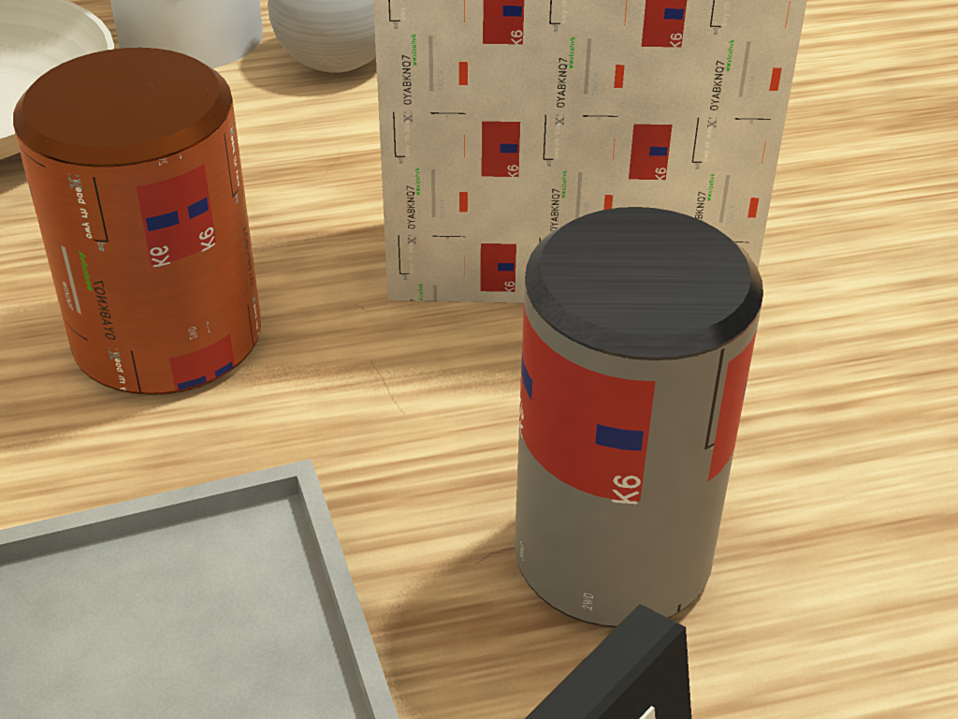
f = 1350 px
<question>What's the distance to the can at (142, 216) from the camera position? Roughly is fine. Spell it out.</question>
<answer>forty-five centimetres</answer>
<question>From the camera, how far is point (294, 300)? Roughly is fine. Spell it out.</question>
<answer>fifty-five centimetres</answer>
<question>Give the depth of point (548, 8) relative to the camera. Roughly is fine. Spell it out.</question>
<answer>forty-seven centimetres</answer>
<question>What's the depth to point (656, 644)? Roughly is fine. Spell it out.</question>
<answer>nineteen centimetres</answer>
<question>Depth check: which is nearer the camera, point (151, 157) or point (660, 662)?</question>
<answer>point (660, 662)</answer>
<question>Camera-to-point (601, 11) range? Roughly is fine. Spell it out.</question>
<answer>forty-seven centimetres</answer>
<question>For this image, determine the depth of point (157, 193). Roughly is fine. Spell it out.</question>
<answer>forty-five centimetres</answer>
